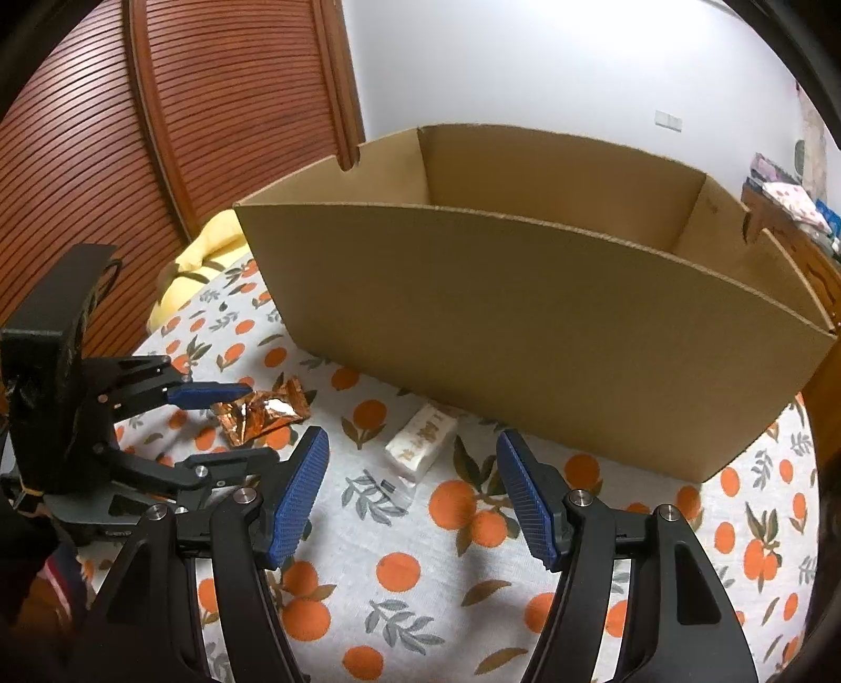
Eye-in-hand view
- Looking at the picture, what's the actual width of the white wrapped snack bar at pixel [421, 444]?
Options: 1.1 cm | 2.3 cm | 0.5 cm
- 2.3 cm
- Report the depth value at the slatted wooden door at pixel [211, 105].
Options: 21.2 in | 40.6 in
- 21.2 in
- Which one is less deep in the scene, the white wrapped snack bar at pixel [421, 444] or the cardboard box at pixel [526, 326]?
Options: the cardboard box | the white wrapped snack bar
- the cardboard box
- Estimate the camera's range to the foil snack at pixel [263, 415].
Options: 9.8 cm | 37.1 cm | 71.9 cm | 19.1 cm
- 19.1 cm
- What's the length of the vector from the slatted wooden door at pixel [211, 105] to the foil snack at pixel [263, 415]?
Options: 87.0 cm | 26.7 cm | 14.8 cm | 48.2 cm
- 87.0 cm
